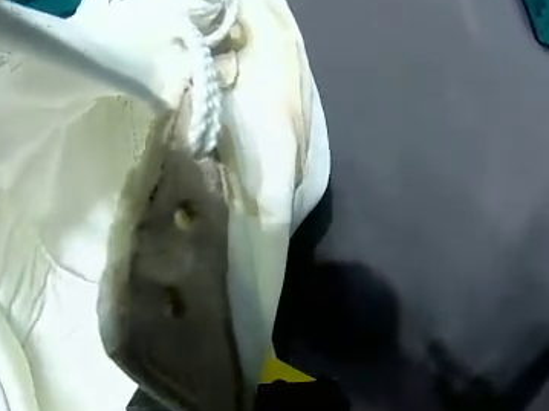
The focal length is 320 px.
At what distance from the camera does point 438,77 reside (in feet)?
0.713

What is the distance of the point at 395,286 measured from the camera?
196 mm

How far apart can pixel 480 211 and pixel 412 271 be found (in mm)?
68

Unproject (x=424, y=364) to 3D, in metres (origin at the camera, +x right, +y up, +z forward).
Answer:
(0.103, -0.103, 0.182)

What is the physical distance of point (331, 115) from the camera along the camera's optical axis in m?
0.225

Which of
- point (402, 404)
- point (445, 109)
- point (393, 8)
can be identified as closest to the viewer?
point (402, 404)

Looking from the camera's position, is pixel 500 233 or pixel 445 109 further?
pixel 445 109

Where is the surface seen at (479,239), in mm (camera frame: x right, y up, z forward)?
(143, -20, 191)

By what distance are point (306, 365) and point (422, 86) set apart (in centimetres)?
21.8

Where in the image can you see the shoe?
(92, 233)

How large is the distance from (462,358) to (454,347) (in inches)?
0.43

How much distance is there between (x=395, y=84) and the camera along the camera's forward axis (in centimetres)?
22.2

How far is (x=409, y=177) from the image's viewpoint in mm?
208

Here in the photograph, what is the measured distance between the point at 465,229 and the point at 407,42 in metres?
0.153

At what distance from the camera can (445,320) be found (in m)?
0.185

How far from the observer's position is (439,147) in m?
0.208

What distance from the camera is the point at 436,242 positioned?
0.197 meters

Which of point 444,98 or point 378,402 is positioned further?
point 444,98
